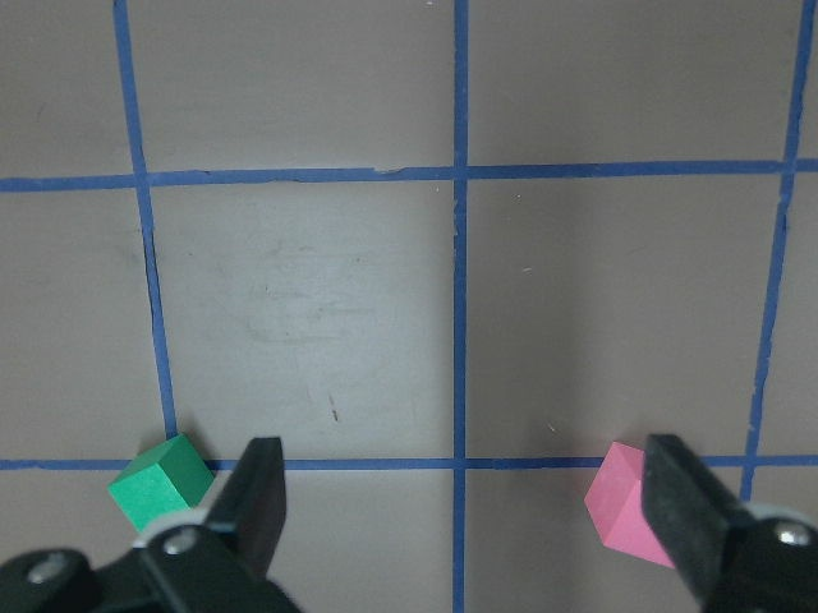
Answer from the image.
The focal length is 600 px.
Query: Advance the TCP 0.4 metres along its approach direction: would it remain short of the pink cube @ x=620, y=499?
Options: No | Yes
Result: No
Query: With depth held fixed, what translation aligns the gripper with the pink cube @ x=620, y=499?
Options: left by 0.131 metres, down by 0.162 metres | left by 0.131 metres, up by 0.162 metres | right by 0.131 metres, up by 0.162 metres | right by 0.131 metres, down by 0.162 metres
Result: right by 0.131 metres, down by 0.162 metres
